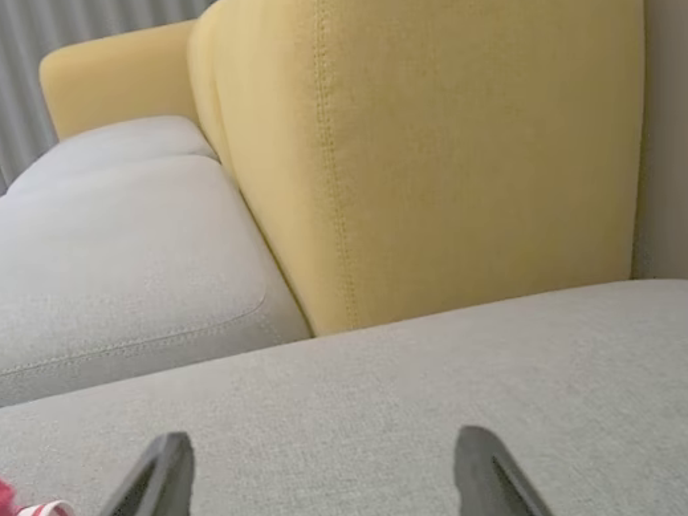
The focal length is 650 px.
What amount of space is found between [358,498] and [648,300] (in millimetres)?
285

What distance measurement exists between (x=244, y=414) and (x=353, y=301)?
274 millimetres

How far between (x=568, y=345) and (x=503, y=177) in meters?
0.229

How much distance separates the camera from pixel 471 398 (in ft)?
1.110

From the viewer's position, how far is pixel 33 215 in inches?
43.90

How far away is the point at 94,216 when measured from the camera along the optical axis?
1001 mm

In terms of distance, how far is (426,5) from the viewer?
542 mm

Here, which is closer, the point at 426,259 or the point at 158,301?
the point at 426,259

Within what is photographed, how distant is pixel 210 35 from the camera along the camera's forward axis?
1.653 m

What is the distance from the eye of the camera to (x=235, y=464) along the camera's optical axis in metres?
0.301

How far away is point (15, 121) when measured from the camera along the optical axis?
11.625 ft

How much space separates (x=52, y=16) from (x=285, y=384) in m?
3.643

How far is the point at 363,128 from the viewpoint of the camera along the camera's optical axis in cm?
55.9

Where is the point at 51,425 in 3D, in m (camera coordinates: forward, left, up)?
(0.377, 0.178, -0.099)

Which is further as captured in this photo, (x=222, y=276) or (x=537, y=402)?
(x=222, y=276)

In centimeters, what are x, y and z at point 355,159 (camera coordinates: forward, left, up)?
(56.9, -0.9, 7.8)

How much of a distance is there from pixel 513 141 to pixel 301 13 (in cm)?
19.9

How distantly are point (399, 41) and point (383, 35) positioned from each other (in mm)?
13

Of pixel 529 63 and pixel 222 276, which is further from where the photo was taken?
pixel 222 276

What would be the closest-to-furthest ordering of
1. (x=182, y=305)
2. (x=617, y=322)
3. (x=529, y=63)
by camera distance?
(x=617, y=322) < (x=529, y=63) < (x=182, y=305)

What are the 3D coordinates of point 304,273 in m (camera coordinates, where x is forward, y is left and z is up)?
(0.677, 0.041, -0.017)

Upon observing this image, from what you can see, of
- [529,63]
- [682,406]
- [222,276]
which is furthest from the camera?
[222,276]

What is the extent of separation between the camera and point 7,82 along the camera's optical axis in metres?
3.499
